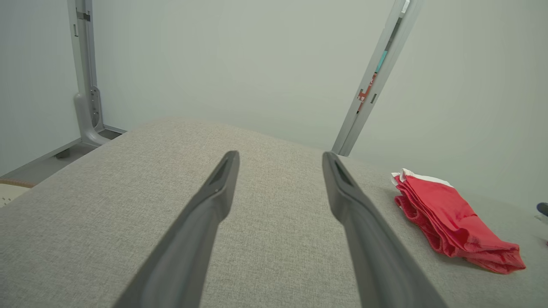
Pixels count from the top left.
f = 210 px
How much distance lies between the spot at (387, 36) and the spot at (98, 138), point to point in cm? 108.3
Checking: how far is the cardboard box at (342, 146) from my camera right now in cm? cardboard box not found
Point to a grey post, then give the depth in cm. (388, 38), 65.1 centimetres
